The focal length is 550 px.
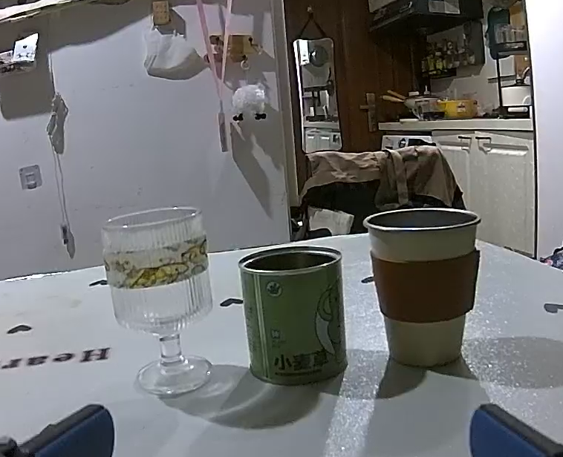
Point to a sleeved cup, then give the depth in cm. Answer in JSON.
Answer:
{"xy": [424, 285], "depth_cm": 35.7}

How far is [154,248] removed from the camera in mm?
345

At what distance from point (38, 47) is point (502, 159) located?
1823 mm

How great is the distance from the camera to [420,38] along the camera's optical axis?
3.523 meters

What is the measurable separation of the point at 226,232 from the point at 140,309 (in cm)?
104.9

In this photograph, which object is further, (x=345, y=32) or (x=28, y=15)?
(x=345, y=32)

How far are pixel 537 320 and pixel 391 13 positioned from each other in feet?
10.135

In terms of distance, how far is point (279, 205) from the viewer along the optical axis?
1.413 m

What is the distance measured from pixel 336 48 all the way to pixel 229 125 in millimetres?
2390

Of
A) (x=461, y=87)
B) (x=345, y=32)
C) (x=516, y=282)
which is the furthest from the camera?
(x=345, y=32)

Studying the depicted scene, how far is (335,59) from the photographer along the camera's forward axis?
3.514 meters

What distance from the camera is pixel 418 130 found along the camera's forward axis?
3000 mm

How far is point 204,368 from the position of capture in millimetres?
396

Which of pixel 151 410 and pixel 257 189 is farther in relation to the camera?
pixel 257 189

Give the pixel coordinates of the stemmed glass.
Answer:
(163, 311)

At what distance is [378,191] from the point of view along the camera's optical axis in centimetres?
141.5

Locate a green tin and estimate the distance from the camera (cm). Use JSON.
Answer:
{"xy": [294, 314], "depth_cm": 35.8}

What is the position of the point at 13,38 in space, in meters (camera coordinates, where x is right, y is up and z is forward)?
(-0.667, 0.486, 1.210)

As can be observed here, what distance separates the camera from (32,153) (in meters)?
1.276

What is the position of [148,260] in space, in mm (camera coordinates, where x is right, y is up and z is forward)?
(-84, -20, 343)
